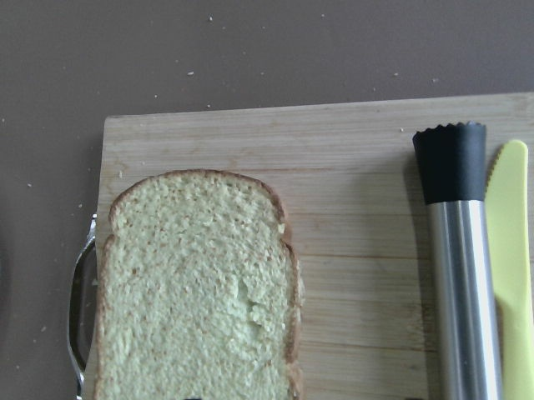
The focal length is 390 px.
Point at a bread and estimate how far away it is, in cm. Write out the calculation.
Location: (201, 287)
Opposite edges: (99, 285), (301, 285)
Span in the image = 301 - 99 = 202 px
Physical span ≈ 11.1 cm
Distance = focal length * physical span / span in the image = 390 * 11.1 / 202 = 21.4 cm
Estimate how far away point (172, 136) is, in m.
0.24
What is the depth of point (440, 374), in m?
0.18
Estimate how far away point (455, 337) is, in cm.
17.5
